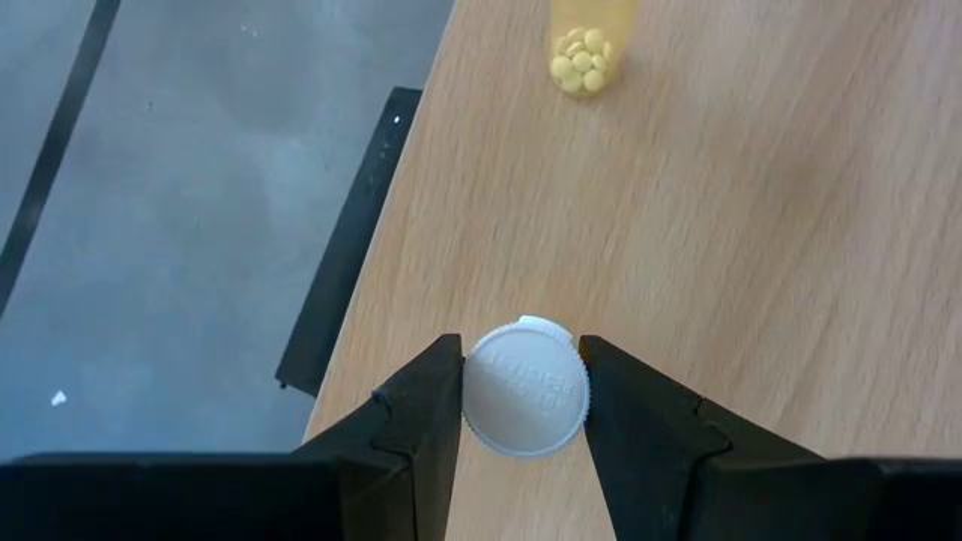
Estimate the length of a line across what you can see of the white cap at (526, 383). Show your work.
Actual size ≈ 2.7 cm
Endpoints: (526, 316), (526, 457)
Size in pixels = 457 − 316 = 141 px
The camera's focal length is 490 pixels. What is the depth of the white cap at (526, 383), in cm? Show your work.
Distance from the camera = focal length × actual size / size in pixels = 490 × 2.7 / 141 = 9.4 cm
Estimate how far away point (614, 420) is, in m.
0.08
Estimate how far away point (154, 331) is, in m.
0.89
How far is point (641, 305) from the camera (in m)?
0.15
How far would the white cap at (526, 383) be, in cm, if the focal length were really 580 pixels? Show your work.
Distance from the camera = focal length × actual size / size in pixels = 580 × 2.7 / 141 = 11.1 cm
